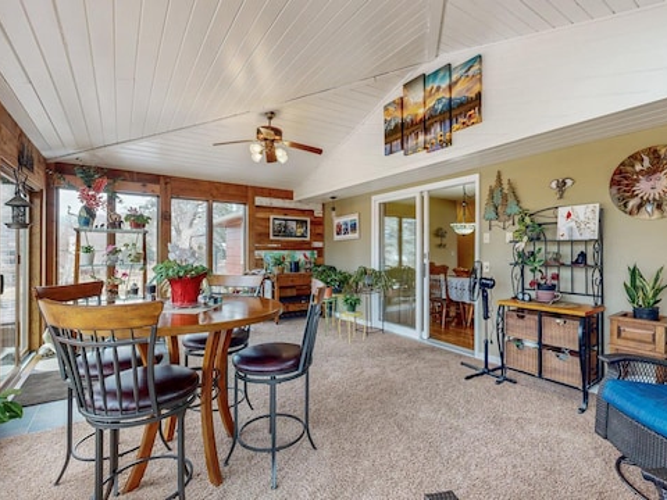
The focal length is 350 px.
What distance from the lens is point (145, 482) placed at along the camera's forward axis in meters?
1.96

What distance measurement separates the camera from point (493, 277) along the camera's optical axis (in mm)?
3896

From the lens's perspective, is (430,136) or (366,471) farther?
(430,136)

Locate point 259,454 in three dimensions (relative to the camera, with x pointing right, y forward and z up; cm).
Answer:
(-45, 219, -126)

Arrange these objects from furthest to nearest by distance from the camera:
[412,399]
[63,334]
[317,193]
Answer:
[317,193] → [412,399] → [63,334]

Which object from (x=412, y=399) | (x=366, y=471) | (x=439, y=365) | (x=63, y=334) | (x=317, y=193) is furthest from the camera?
(x=317, y=193)

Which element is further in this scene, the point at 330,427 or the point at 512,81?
the point at 512,81

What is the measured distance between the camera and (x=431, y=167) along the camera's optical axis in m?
4.10

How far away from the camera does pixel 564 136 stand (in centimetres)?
297

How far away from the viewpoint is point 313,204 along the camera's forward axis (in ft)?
23.0

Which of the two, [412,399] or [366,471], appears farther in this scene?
[412,399]

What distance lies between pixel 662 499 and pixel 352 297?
3853mm

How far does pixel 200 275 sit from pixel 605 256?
3.38m

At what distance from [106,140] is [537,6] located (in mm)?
4591

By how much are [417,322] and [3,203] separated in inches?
188

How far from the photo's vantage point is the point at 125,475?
6.72 ft

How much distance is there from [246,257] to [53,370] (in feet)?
10.0

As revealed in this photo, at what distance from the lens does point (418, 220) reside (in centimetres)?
489

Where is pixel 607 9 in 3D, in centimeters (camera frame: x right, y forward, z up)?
(191, 235, 168)

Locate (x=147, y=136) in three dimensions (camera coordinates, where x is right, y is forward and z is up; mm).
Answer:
(-2211, 4366, 1362)

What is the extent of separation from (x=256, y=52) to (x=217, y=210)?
378 centimetres

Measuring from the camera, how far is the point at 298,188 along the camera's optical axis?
6721 mm

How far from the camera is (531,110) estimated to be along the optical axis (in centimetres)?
292
